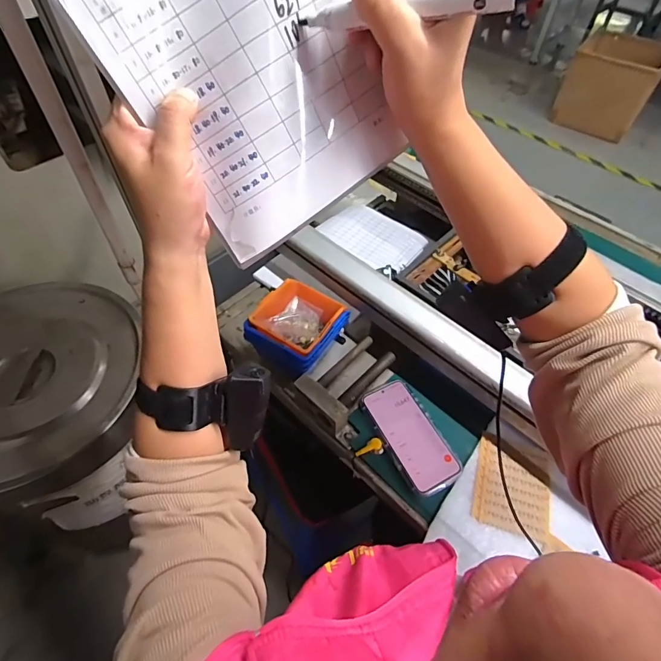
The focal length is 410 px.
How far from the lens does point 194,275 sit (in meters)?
0.298

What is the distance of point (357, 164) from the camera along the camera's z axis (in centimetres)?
31.2

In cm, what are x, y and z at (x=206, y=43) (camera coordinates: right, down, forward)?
(-7.4, -17.3, 24.9)

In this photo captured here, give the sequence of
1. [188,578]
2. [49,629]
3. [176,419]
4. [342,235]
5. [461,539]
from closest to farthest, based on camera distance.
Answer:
[188,578] < [176,419] < [461,539] < [342,235] < [49,629]

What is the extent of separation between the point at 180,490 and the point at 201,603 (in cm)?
8.3

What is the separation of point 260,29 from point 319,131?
6.7 centimetres

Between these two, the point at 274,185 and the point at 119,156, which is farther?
the point at 274,185

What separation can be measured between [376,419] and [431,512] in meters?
0.142

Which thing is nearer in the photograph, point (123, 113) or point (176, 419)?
point (123, 113)

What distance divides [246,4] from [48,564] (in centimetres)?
137.4

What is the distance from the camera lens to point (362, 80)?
28.5 cm

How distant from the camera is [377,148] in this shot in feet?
1.036

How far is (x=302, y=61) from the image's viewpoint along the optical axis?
26.3 cm

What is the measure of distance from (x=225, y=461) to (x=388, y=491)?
0.306 metres

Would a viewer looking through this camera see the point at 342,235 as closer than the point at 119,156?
No

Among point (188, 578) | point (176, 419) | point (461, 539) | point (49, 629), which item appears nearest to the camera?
point (188, 578)

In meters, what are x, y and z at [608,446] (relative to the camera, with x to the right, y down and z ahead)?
(0.179, 0.075, 0.266)

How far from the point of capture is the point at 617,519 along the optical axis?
24.9 centimetres

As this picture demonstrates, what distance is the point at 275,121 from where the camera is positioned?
0.270 metres

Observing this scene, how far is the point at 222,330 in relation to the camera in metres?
0.722

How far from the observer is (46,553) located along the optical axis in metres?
1.101

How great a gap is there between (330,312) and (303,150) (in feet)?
1.344

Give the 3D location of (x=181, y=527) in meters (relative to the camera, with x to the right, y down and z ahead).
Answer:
(-0.108, 0.143, 0.301)
